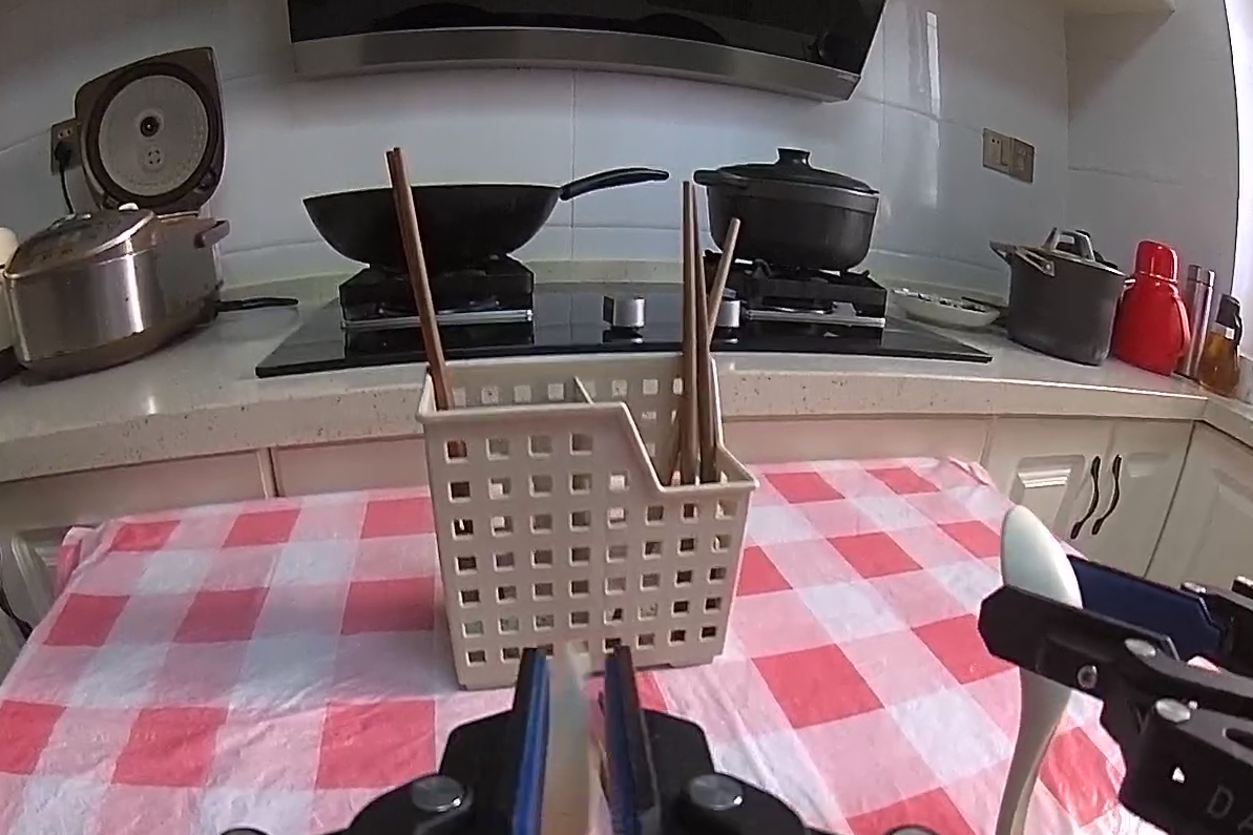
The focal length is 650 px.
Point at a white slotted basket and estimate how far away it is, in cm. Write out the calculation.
Location: (565, 542)
Opposite edges: (436, 529), (751, 493)
Size in pixels = √((751 - 436)² + (529 - 493)²) = 317 px
Actual size ≈ 14.2 cm
Distance = focal length · actual size / size in pixels = 650 · 14.2 / 317 = 29.1 cm
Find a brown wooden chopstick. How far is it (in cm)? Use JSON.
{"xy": [396, 158], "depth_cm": 26.0}
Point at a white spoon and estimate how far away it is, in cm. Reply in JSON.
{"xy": [1031, 556], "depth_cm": 14.1}
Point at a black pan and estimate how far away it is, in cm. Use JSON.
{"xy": [465, 224], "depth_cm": 62.6}
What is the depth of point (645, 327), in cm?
65.4
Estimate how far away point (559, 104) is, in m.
0.906
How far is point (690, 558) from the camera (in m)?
0.302
